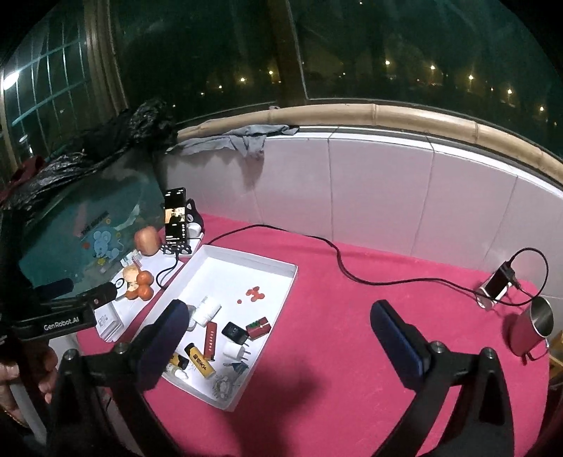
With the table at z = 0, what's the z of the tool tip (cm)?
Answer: 25.5
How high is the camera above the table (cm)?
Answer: 36.7
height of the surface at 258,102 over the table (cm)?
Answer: 31.1
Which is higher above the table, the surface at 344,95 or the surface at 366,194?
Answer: surface at 344,95
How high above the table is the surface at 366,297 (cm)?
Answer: 0.0
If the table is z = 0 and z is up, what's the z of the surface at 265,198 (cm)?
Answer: 9.1
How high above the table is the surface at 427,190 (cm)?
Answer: 16.7
